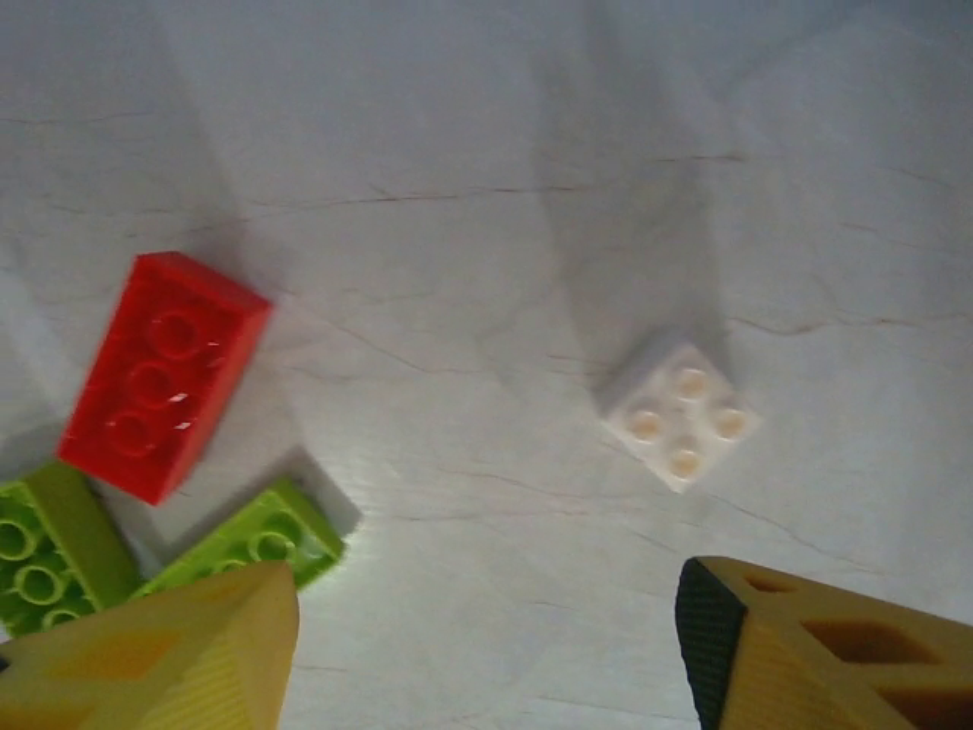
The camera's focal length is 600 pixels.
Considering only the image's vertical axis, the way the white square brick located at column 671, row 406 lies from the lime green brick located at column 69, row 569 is up.
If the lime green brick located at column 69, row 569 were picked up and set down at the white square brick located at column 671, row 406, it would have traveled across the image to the right.
